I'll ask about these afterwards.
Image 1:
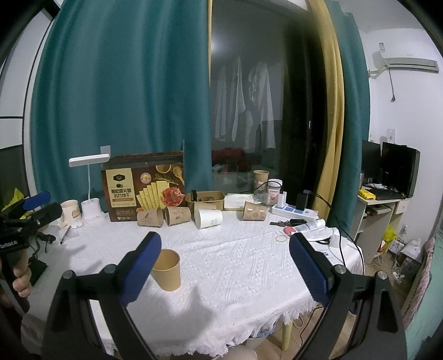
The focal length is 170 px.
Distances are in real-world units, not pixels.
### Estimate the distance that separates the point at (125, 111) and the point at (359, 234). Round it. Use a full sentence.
Taking depth into account, the point at (125, 111) and the point at (359, 234) are 195cm apart.

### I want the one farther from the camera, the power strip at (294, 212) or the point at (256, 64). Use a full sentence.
Comparing how far the power strip at (294, 212) and the point at (256, 64) are from the camera, the farther is the point at (256, 64).

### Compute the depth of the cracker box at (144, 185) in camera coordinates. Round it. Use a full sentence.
The cracker box at (144, 185) is at a depth of 58cm.

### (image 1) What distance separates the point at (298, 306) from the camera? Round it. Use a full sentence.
The camera is separated from the point at (298, 306) by 29cm.

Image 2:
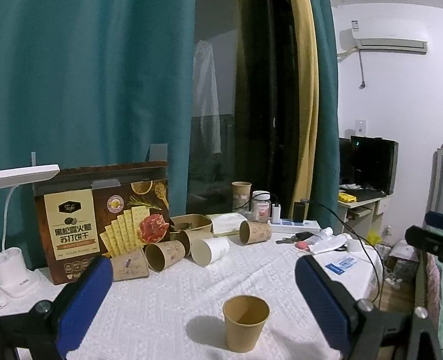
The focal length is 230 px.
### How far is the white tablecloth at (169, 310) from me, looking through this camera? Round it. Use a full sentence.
The white tablecloth at (169, 310) appears at a camera distance of 38cm.

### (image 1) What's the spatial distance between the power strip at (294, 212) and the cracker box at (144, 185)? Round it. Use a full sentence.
Measured point to point, the power strip at (294, 212) and the cracker box at (144, 185) are 59cm apart.

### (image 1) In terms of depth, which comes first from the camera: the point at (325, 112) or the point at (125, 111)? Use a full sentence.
Of the point at (325, 112) and the point at (125, 111), the camera is closer to the point at (125, 111).

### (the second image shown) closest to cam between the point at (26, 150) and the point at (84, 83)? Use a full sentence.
In the depth comparison of the point at (26, 150) and the point at (84, 83), the closer one is the point at (26, 150).

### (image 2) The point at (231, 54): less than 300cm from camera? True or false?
true

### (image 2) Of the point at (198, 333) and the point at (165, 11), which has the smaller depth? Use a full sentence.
The point at (198, 333) and the point at (165, 11) differ in depth, and the closer of them is the point at (198, 333).

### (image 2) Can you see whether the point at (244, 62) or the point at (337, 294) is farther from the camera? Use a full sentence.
Ranking the point at (244, 62) and the point at (337, 294) by depth, the farther comes out as the point at (244, 62).

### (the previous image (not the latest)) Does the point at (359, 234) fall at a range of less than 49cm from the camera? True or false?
false

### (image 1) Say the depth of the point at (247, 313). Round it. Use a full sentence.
Looking through the camera, the point at (247, 313) is about 26cm away.

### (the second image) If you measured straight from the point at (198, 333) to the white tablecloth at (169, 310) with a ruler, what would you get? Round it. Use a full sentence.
The direct distance between the point at (198, 333) and the white tablecloth at (169, 310) works out to 8cm.

